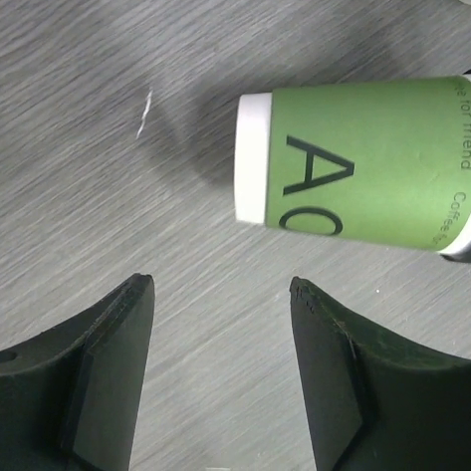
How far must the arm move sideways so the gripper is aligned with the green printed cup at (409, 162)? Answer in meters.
Right by 0.072 m.

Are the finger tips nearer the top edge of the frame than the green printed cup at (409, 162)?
No.

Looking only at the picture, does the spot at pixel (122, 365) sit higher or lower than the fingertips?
Lower.

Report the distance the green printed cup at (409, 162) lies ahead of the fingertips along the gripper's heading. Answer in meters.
0.033 m.

